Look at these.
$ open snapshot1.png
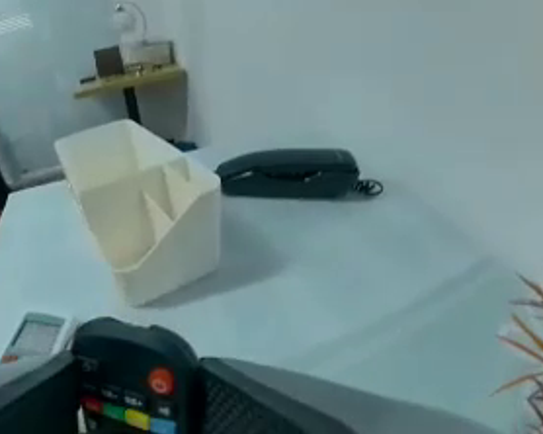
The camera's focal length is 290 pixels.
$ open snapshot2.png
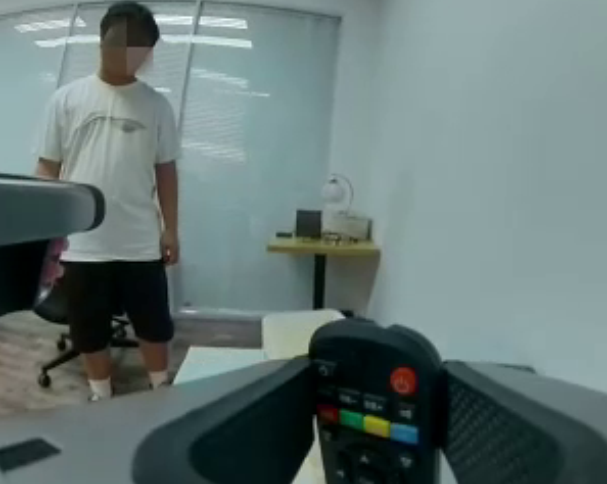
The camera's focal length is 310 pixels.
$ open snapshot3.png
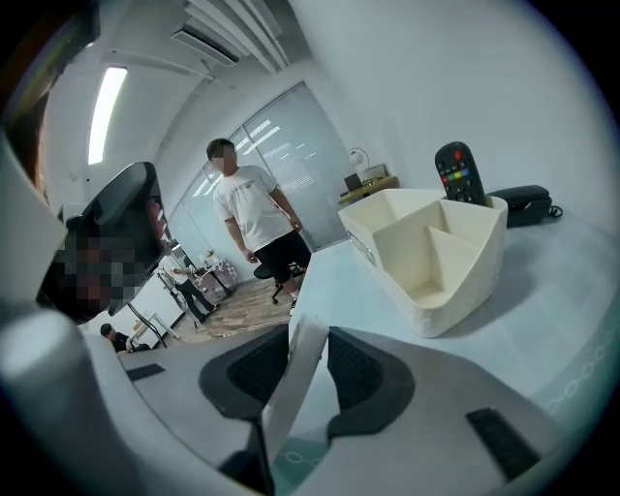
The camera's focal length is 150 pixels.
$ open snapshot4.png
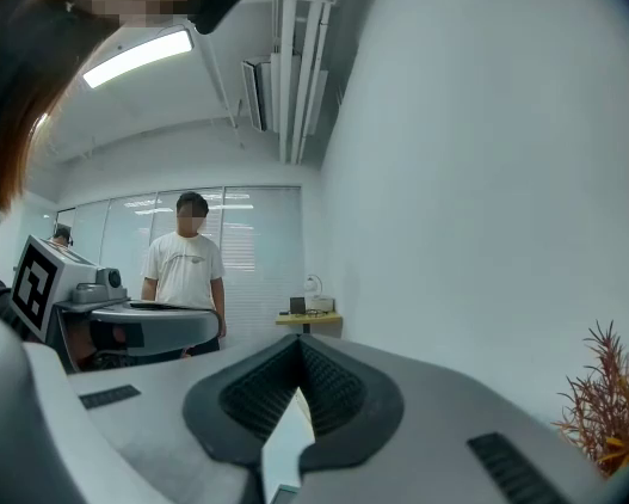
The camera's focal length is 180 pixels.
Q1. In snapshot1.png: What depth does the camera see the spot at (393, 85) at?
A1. about 46.0 cm

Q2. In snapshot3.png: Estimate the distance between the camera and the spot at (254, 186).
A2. about 101.5 cm

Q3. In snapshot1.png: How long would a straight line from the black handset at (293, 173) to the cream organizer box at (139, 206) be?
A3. about 21.5 cm

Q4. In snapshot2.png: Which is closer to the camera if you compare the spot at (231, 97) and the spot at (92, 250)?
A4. the spot at (92, 250)

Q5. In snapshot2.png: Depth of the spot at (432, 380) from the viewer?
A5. about 8.2 cm

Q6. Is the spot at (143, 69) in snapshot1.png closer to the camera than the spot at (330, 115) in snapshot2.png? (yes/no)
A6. yes

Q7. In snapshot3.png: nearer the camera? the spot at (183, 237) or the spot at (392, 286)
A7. the spot at (392, 286)

